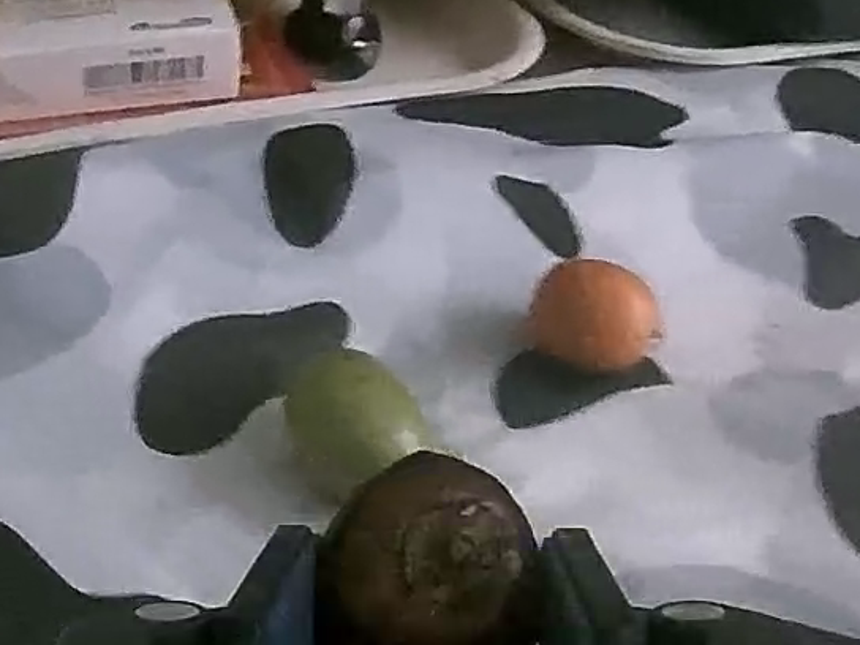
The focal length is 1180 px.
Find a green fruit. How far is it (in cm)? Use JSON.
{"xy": [350, 416], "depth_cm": 25.0}
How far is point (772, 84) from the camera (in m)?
0.447
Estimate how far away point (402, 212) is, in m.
0.331
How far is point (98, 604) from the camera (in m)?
0.226
